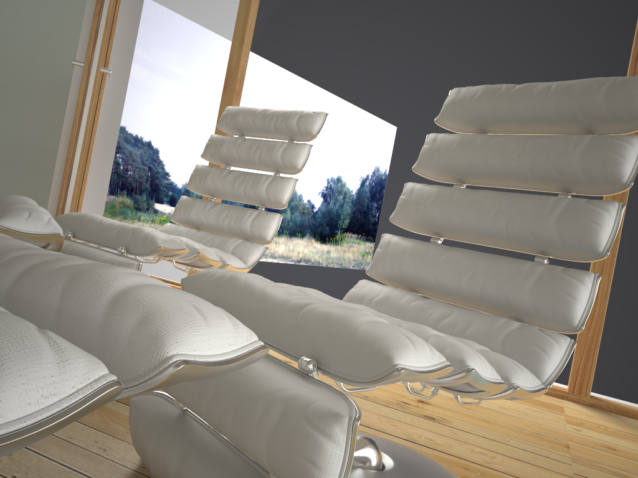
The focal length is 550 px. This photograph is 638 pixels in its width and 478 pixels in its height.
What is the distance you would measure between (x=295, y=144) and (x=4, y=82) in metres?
2.22

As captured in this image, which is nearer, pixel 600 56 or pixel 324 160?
pixel 600 56

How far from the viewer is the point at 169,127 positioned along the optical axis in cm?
1867

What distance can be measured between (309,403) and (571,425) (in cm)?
153

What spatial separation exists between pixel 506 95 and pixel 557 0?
4.10ft

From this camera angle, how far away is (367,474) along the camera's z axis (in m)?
1.04

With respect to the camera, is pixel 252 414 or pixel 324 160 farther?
pixel 324 160

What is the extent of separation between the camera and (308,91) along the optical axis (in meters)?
2.76

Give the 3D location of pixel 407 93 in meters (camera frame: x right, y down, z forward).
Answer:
(0.41, -0.60, 2.57)

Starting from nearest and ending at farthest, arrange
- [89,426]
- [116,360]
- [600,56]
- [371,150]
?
1. [116,360]
2. [89,426]
3. [600,56]
4. [371,150]

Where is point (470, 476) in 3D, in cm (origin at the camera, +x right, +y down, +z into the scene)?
(35, 59, 128)

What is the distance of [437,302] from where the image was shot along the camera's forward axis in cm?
123

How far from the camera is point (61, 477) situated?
0.95m

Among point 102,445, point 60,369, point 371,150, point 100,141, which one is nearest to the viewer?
point 60,369

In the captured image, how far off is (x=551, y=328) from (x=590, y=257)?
0.17 m

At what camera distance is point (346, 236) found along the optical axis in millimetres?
2631

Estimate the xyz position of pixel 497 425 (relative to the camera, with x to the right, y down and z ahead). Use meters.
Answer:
(0.55, 0.63, 1.71)

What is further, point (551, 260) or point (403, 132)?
point (403, 132)

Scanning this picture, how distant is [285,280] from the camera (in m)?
2.74

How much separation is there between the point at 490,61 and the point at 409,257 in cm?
146

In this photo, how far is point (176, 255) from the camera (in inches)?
68.9

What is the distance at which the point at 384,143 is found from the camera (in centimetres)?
259

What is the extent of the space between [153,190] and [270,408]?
18719 millimetres
